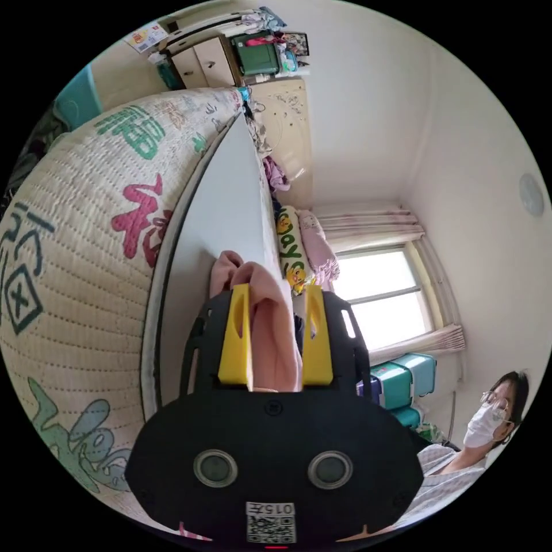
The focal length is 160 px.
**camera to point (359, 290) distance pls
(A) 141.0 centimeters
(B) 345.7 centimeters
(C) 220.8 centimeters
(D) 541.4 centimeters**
(C) 220.8 centimeters

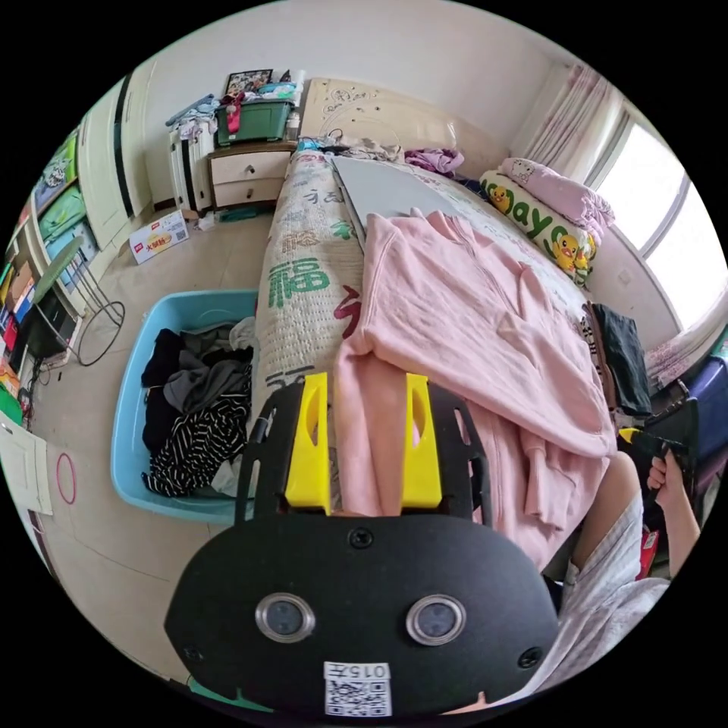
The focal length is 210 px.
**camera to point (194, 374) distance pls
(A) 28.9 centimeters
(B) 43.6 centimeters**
(B) 43.6 centimeters

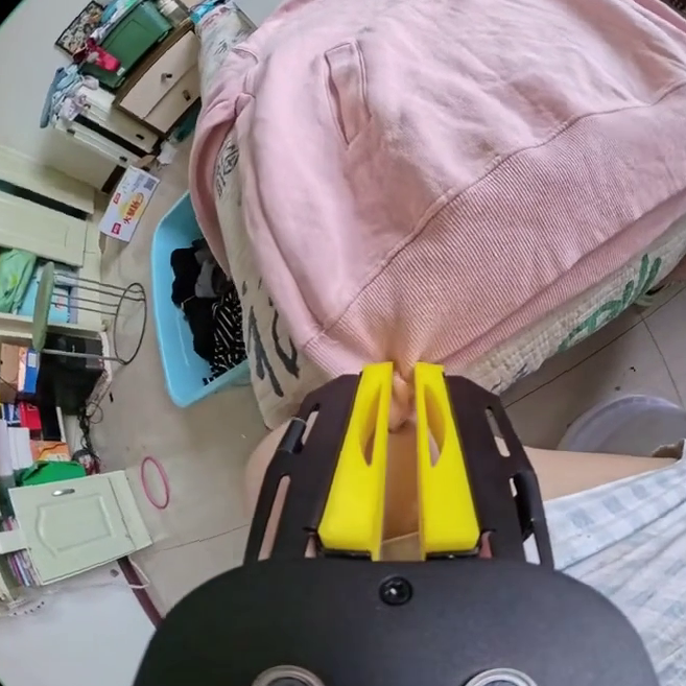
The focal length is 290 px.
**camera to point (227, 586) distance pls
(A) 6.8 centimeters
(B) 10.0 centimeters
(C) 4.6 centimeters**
(C) 4.6 centimeters

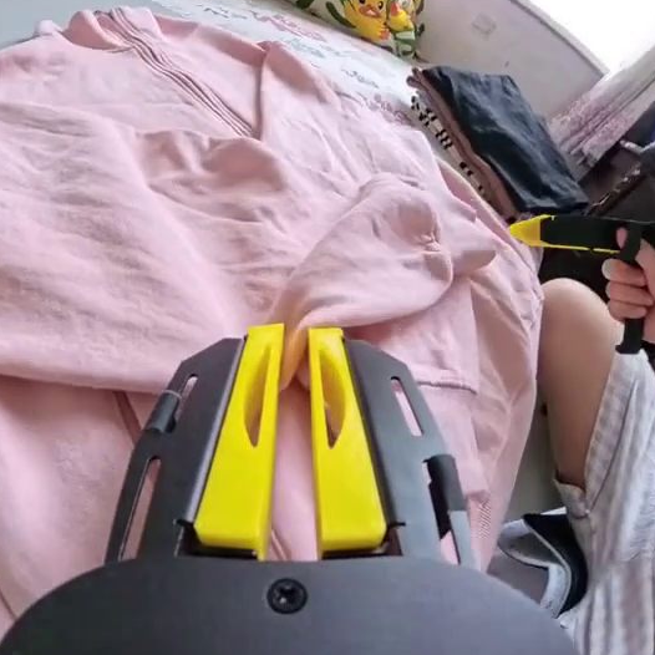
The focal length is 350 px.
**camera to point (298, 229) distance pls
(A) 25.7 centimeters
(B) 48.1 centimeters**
(A) 25.7 centimeters

